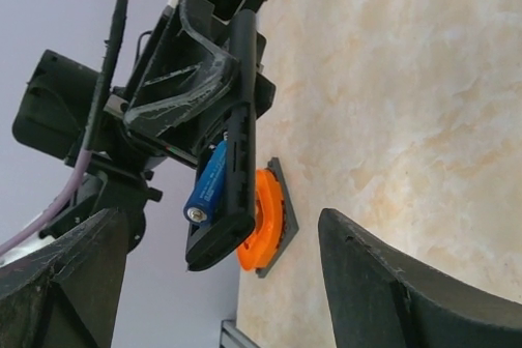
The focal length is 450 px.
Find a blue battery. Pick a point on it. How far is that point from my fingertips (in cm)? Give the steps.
Where the fingertips would meet: pixel (220, 218), depth ~ 14.9 cm
Blue battery: pixel (200, 207), depth ~ 15.7 cm
Forward = object depth - fingertip depth = 15.7 - 14.9 = 0.8 cm
Right of the fingertips ~ -0.7 cm
Down from the fingertips ~ -0.2 cm
Distance = sqrt(forward**2 + right**2 + down**2) = sqrt(0.8**2 + (-0.7)**2 + (-0.2)**2) = 1.1 cm
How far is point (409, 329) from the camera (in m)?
0.076
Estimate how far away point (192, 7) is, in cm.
27.4
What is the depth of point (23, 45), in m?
0.719
